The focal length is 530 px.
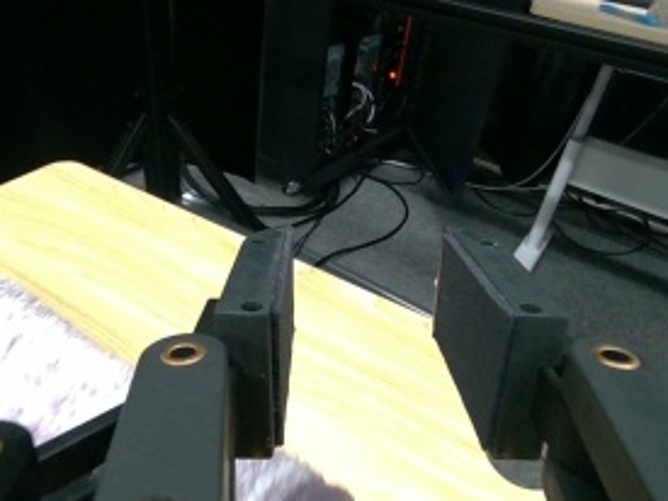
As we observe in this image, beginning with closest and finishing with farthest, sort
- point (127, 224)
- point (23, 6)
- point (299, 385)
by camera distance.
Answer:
point (299, 385) → point (127, 224) → point (23, 6)

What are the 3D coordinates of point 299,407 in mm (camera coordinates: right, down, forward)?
(-24, 109, 364)

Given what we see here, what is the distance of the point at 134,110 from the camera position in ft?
4.713

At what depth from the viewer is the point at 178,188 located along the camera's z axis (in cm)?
157.3

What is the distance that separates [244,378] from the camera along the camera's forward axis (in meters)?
0.078

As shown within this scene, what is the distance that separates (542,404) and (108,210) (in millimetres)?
521

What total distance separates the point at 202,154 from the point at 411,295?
2.251 ft

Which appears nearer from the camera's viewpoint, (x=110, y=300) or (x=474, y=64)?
(x=110, y=300)

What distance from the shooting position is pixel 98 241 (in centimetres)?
48.4

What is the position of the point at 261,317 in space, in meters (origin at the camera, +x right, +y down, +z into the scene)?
(-0.011, 0.010, 0.076)

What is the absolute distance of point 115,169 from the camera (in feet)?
4.483

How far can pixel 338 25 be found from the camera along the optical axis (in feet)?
5.201

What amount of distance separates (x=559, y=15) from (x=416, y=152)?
0.958 meters

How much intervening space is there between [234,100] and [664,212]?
3.960 feet

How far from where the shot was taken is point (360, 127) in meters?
1.842

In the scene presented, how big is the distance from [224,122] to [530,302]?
1.561m

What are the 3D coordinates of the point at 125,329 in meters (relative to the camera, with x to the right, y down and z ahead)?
(-0.162, 0.061, 0.404)

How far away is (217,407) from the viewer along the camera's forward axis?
6.0 centimetres

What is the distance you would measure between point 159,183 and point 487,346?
1.545 m

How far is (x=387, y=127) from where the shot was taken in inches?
78.82

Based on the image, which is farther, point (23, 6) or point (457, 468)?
point (23, 6)

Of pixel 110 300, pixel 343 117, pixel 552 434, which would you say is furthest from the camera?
pixel 343 117

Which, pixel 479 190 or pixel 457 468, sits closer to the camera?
pixel 457 468
